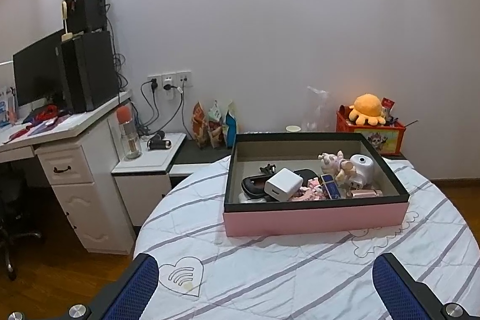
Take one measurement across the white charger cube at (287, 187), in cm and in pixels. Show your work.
Physical size ~ 4.5 cm
Edge pixels: (271, 177), (296, 193)
Size in the image = sqrt((296 - 271)**2 + (193 - 177)**2) = 30 px
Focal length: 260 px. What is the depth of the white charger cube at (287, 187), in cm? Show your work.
Distance = focal length * physical size / size in the image = 260 * 4.5 / 30 = 39.0 cm
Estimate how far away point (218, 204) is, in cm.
43.6
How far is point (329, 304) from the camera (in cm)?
27.1
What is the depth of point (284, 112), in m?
1.34
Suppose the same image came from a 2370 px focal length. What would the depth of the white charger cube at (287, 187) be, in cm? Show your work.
Distance = focal length * physical size / size in the image = 2370 * 4.5 / 30 = 355.5 cm
